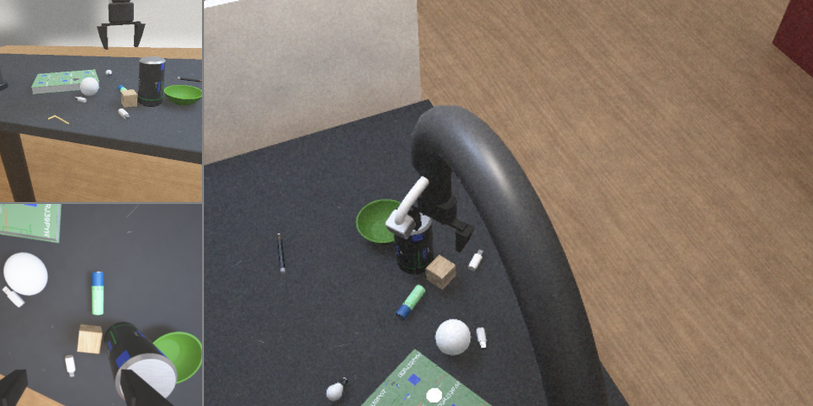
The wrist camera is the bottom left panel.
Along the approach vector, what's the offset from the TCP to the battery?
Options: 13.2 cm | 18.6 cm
13.2 cm
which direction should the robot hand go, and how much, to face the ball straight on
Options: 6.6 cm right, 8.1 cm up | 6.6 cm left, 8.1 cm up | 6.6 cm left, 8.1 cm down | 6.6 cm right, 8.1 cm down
6.6 cm left, 8.1 cm up
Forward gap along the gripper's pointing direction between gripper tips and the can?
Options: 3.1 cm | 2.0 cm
3.1 cm
